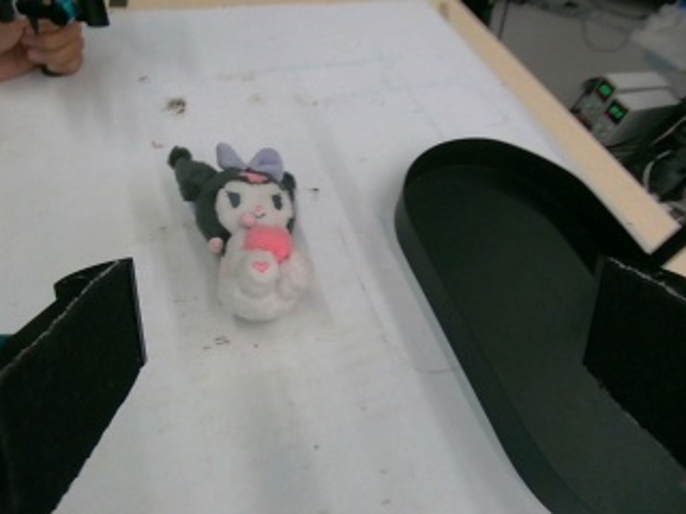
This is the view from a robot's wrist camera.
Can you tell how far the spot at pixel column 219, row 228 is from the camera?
0.277 m.
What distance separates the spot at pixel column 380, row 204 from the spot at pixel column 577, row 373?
0.177 m.
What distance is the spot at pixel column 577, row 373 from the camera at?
0.304 m.
